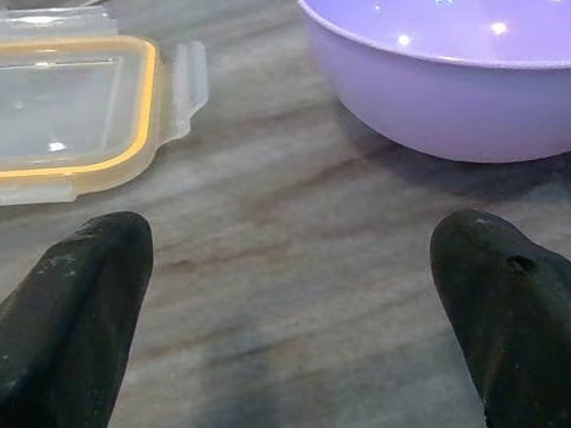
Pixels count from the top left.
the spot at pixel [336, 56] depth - 15 cm
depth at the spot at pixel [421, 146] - 17 cm
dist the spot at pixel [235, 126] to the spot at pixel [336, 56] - 7 cm
